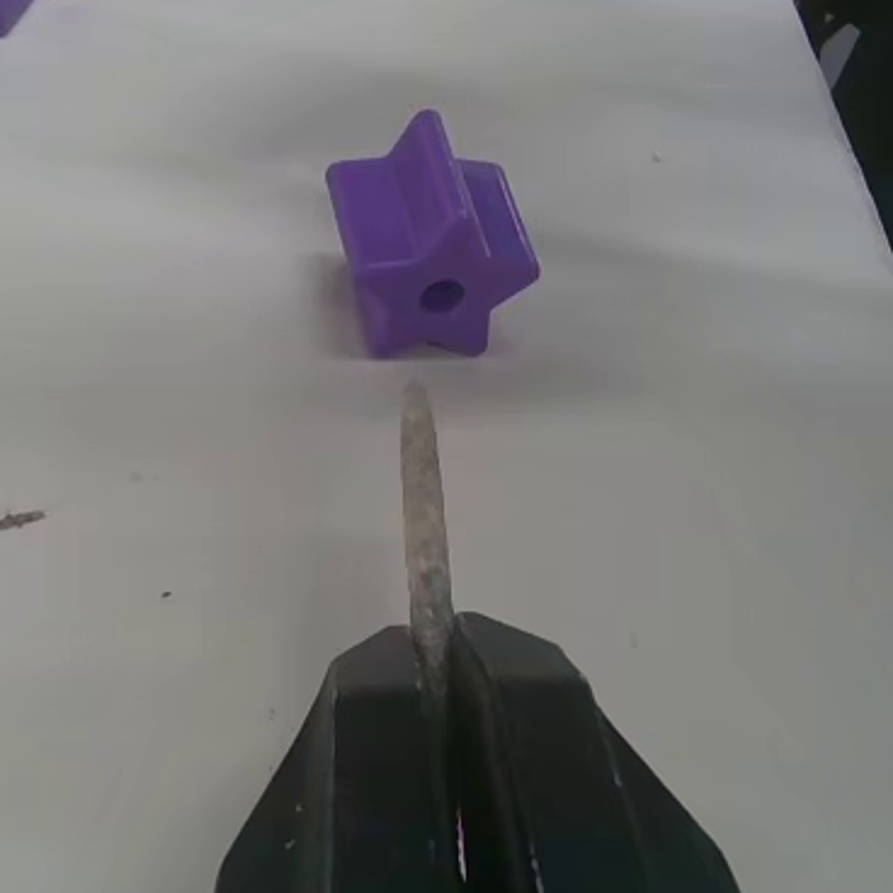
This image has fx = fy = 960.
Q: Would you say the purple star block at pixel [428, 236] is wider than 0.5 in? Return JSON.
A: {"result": true}
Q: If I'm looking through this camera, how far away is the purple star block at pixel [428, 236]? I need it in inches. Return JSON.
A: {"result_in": 6.0}
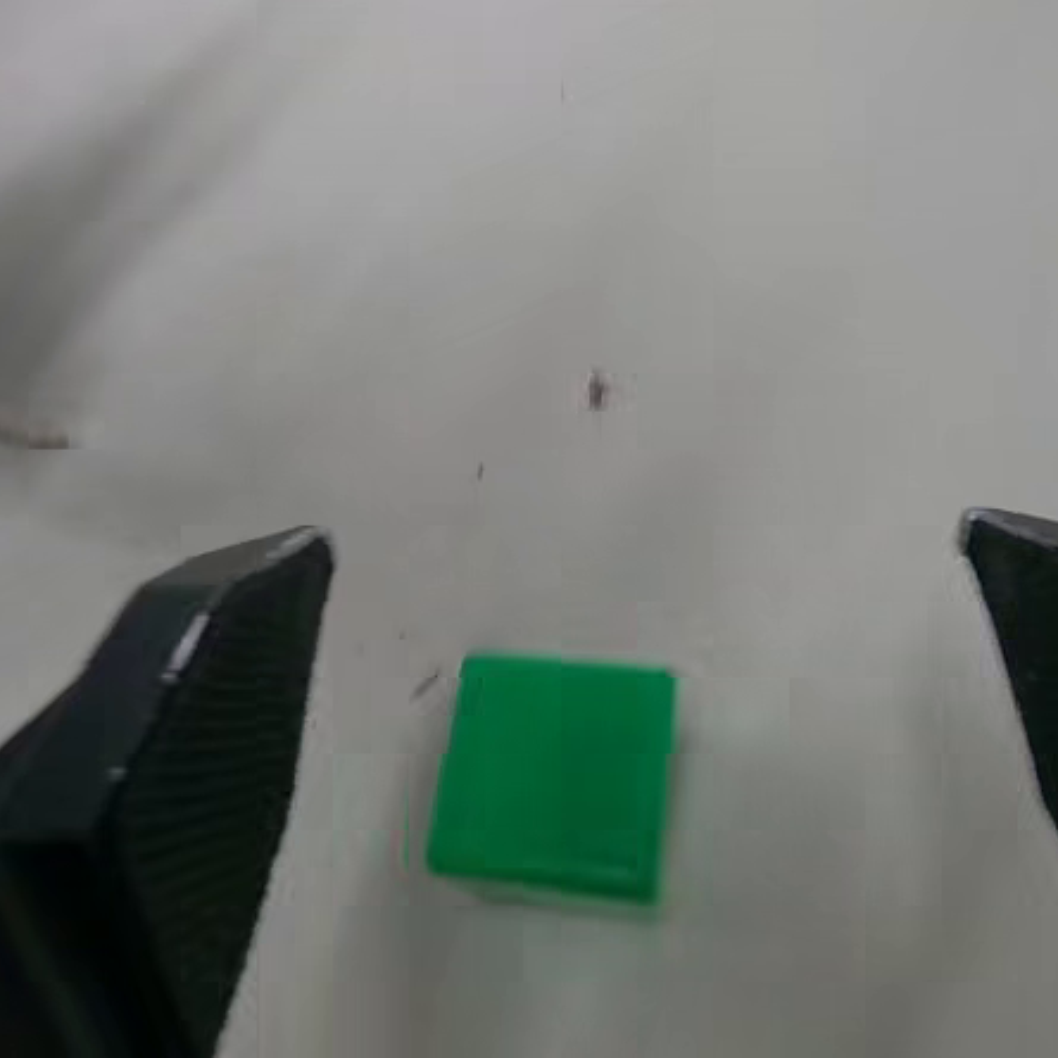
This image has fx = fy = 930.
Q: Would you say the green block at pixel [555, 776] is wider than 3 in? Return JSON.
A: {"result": false}
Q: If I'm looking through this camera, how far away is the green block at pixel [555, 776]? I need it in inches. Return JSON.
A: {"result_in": 4.6}
